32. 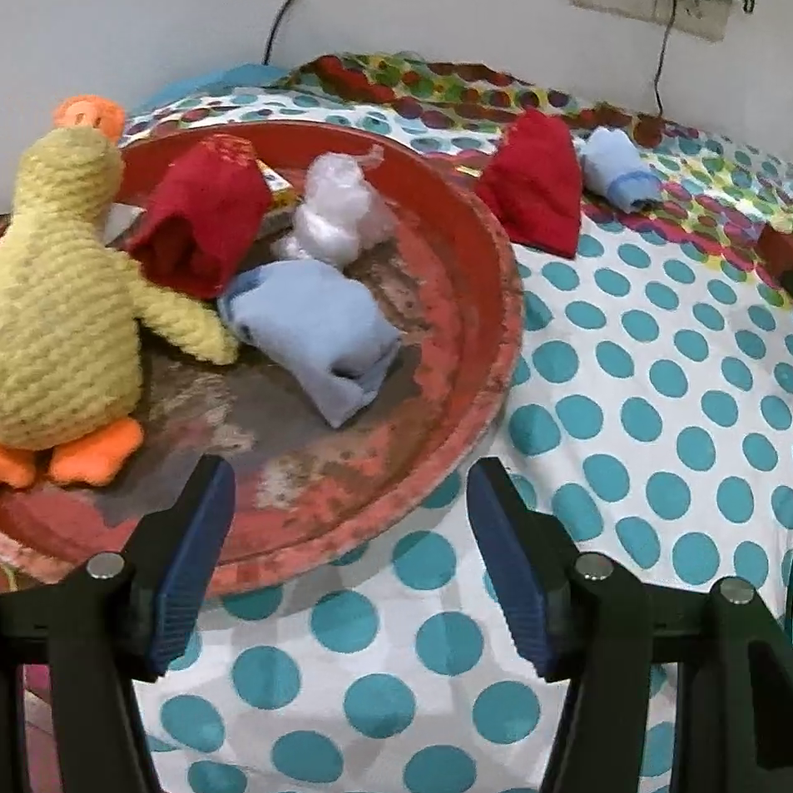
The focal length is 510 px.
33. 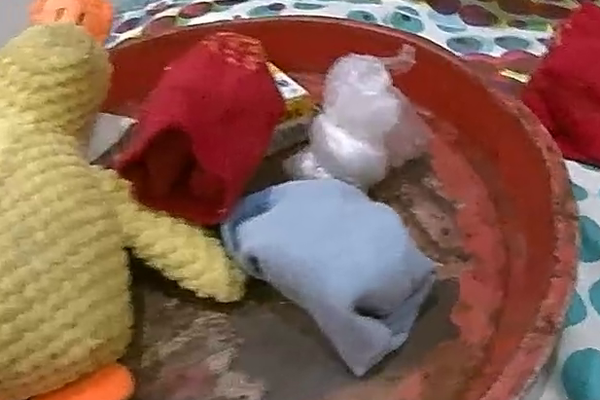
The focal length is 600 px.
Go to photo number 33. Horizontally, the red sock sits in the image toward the right.
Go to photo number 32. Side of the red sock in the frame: right.
